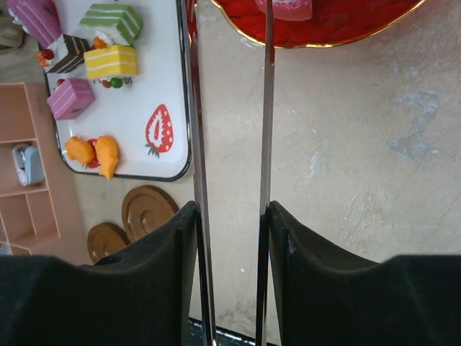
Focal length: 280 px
<question>In a right-to-left scan of the image, is the green cake near (x=117, y=23) met before or after the midpoint?</question>
<answer>After.</answer>
<question>Rotate the picture 90 degrees clockwise: which edge, bottom or top, is the green cake near (x=117, y=23) now closer to?</question>
<answer>Top.</answer>
<question>Panning which way, left or right, would be sensible if you want the yellow cake near (x=116, y=60) centred in the shot?</question>
<answer>Left.</answer>
<question>I want to add a text label beside the yellow cake near (x=116, y=60) on its side facing the gripper. Should it go to the left or right of the yellow cake near (x=116, y=60)?</question>
<answer>Right.</answer>
